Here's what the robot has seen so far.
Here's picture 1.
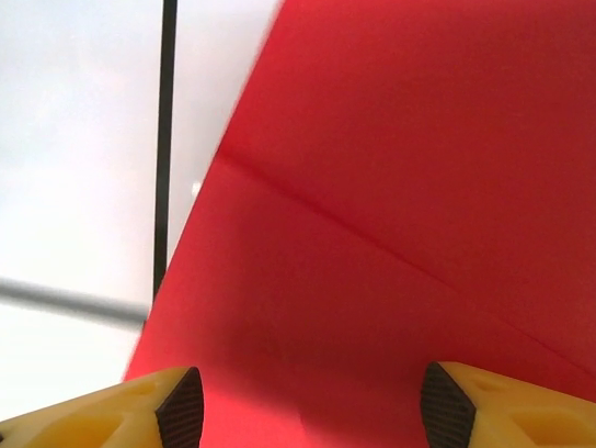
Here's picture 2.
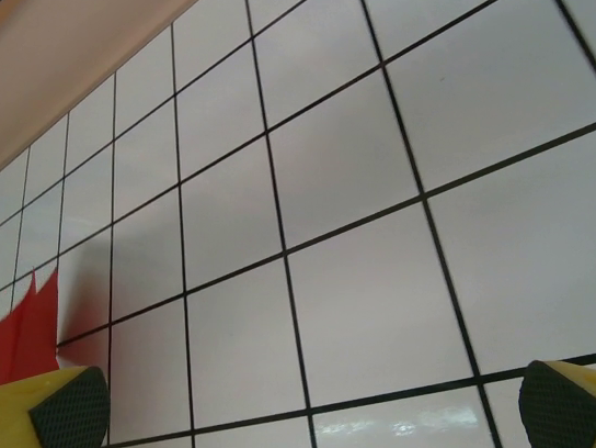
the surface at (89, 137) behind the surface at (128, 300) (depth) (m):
0.123
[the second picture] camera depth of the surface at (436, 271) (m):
0.230
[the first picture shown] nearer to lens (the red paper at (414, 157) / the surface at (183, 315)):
red paper at (414, 157)
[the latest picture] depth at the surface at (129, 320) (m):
0.373
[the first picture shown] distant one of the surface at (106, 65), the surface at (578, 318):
surface at (106, 65)
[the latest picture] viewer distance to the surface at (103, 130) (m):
0.489
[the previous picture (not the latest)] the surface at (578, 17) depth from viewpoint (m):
0.079
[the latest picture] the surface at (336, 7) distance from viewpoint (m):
0.325
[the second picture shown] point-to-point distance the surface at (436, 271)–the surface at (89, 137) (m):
0.438
